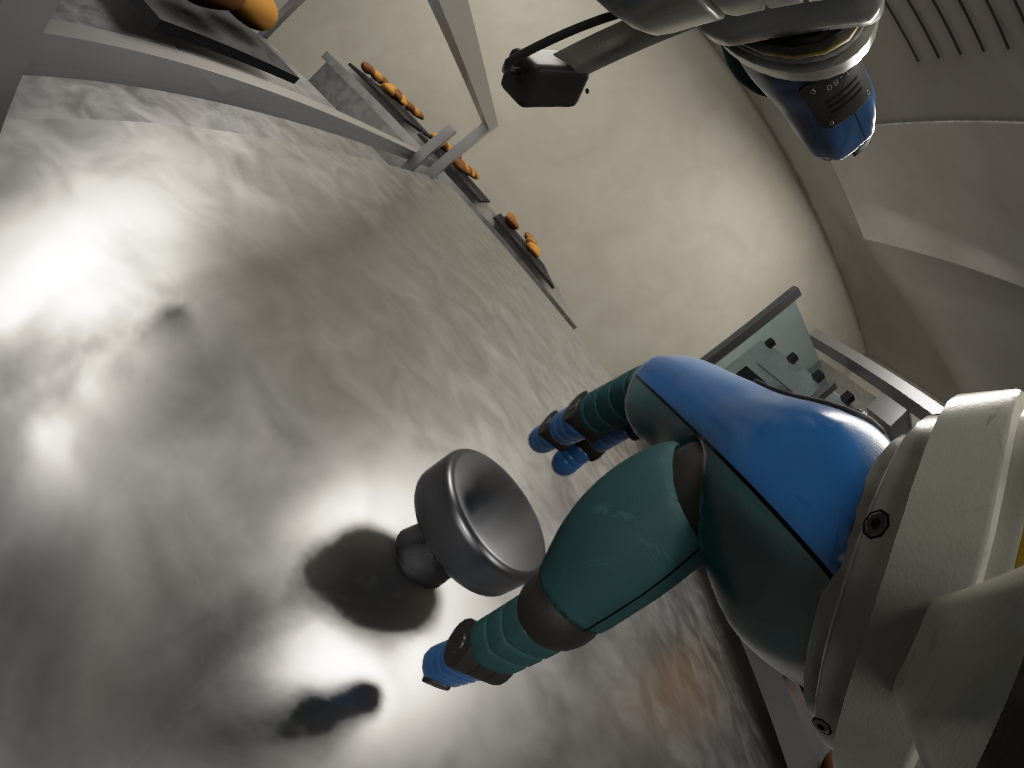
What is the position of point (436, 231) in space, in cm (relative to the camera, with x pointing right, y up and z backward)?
(-12.6, 25.5, -67.9)

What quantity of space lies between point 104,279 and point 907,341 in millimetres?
4229

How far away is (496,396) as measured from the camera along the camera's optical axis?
0.416 meters

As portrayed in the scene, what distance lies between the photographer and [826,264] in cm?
301.0

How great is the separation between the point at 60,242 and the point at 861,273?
4.151 m

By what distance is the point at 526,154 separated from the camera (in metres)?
2.776

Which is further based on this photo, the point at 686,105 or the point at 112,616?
the point at 686,105

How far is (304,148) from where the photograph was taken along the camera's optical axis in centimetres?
39.3

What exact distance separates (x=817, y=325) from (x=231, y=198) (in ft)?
14.067

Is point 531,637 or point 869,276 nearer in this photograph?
point 531,637

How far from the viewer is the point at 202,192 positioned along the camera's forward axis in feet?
0.644

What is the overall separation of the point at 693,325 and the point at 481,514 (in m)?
3.509

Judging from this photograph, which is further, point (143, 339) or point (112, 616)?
point (143, 339)

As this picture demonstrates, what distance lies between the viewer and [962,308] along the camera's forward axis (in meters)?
1.635

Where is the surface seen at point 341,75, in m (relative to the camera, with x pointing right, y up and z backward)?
(-0.796, 1.441, -1.529)

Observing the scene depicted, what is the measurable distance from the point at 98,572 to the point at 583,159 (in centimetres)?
325.1

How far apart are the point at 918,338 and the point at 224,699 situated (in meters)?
4.035

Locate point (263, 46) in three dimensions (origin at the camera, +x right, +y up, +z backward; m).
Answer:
(-0.525, 0.713, -0.597)

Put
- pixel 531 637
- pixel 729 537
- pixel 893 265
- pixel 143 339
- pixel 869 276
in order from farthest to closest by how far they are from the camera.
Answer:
pixel 869 276 > pixel 893 265 > pixel 143 339 > pixel 531 637 > pixel 729 537

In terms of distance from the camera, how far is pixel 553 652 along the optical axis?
0.095m

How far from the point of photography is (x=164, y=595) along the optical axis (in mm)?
81

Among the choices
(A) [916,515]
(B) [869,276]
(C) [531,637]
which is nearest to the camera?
(A) [916,515]

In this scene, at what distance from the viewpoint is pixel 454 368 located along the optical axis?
0.371 meters
